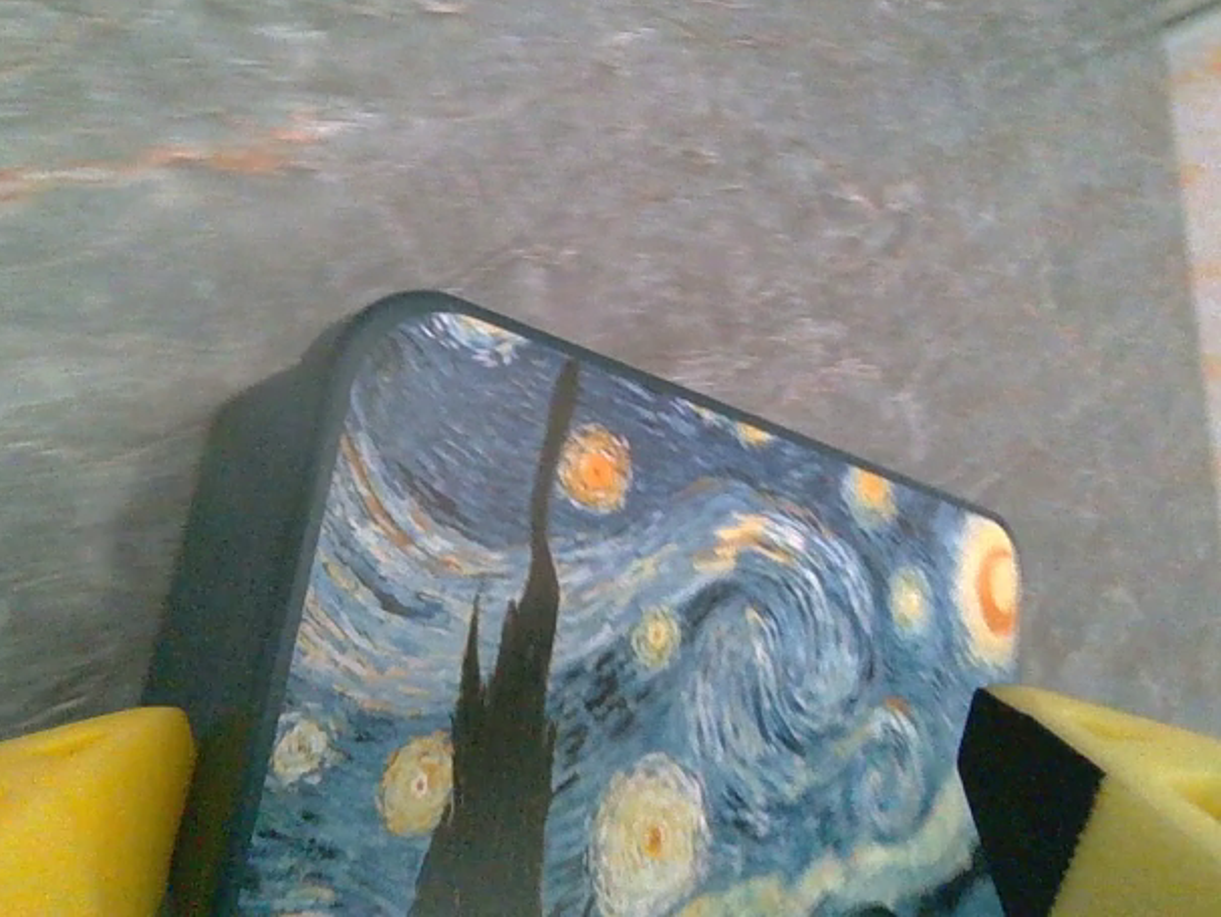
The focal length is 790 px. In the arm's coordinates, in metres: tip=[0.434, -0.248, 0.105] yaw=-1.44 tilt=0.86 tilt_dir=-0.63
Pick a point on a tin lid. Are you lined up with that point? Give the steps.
Tin lid: at (619, 653)
Spot straight below the gripper: (510, 709)
Offset right in the image ≈ 0.019 m
Offset up in the image ≈ 0.006 m
Image right, in the arm's axes = (cos(yaw), sin(yaw)) = (cos(-1.44), sin(-1.44)) = (0.130, -0.991)
Image up, in the arm's axes = (-sin(yaw), cos(yaw)) = (0.991, 0.130)
Move = offset right × image right + offset up × image up = 0.019 × (0.130, -0.991) + 0.006 × (0.991, 0.130) = (0.008, -0.018) m
Target = tip + move = (0.434, -0.248) + (0.008, -0.018) = (0.442, -0.266) m
Length of the move = √(0.008² + (-0.018)²) = 0.01970 m
Lined up (within 0.02 m)? 0.01970 < 0.02, so yes
